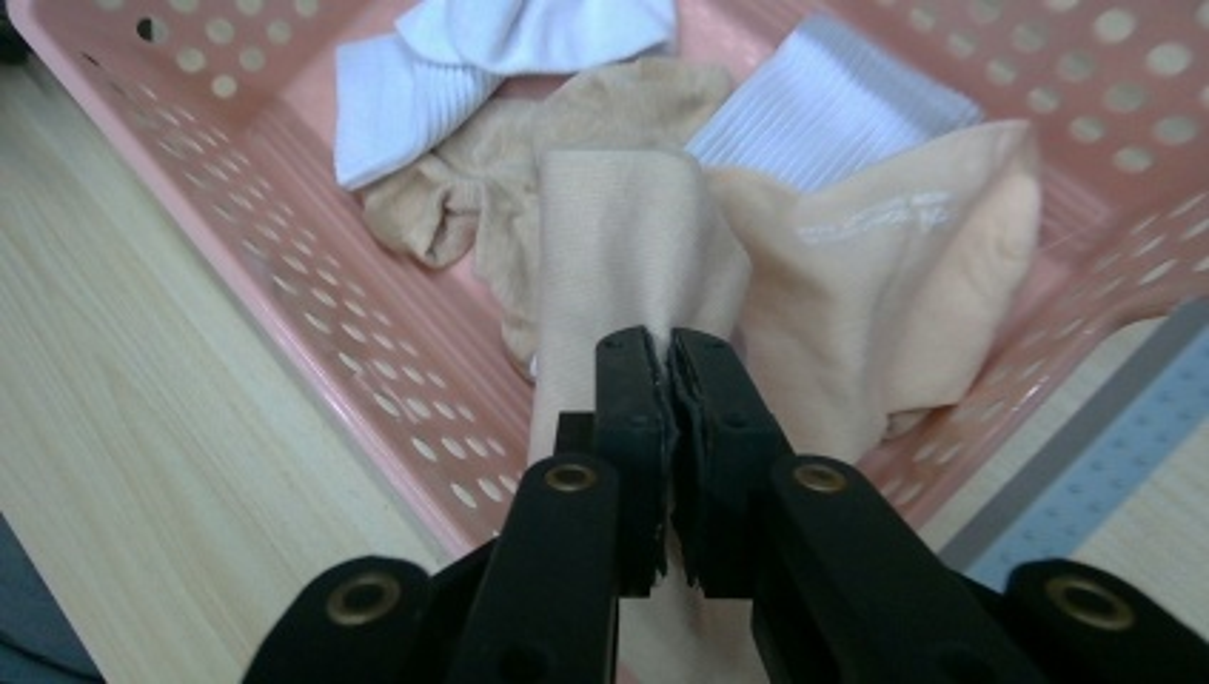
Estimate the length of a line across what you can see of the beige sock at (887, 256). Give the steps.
Real span ~ 7.6 cm
Edge pixels: (872, 167), (916, 420)
Span in the image = sqrt((916 - 872)**2 + (420 - 167)**2) = 257 px
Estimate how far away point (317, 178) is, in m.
0.24
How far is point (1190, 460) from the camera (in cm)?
18.2
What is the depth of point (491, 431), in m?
0.20
